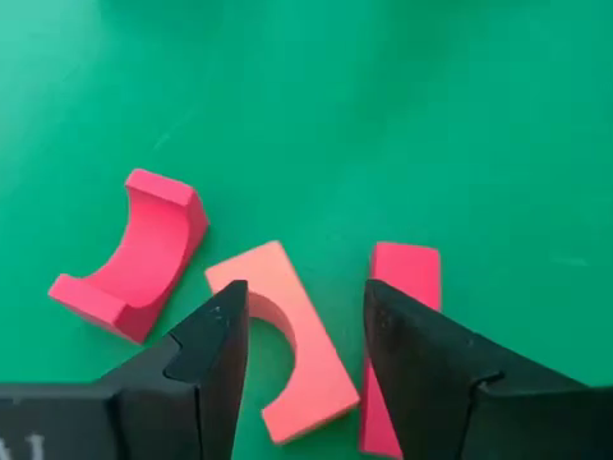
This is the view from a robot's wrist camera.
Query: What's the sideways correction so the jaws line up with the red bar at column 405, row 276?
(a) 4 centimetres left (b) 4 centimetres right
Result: (b) 4 centimetres right
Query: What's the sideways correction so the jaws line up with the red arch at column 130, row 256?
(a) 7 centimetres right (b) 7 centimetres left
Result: (b) 7 centimetres left
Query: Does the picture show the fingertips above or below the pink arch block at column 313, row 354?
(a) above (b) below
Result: (a) above
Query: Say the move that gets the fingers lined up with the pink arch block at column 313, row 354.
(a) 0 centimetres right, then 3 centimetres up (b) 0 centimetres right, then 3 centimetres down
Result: (b) 0 centimetres right, then 3 centimetres down
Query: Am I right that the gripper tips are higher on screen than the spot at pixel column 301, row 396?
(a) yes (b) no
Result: (a) yes
